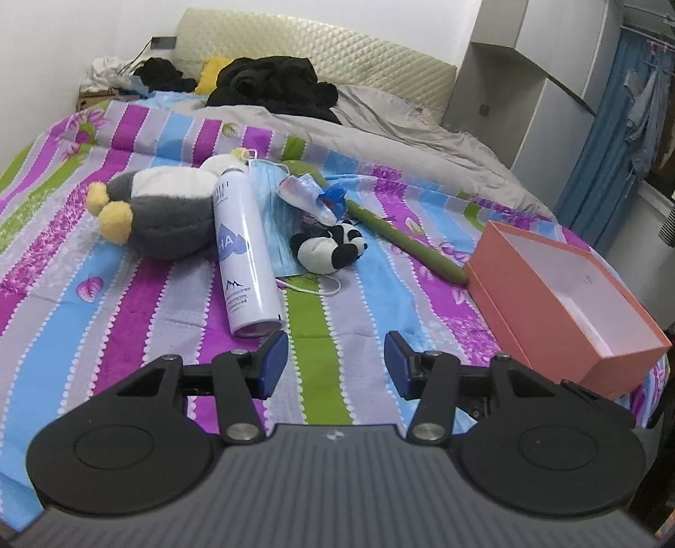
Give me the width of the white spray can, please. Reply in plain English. I'd put it at 0.057 meters.
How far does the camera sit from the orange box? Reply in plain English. Maybe 0.326 meters.
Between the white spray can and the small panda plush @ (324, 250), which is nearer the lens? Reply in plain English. The white spray can, by the look of it.
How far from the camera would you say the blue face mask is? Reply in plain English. The blue face mask sits about 0.468 meters away.
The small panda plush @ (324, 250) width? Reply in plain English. 0.103 meters or so.
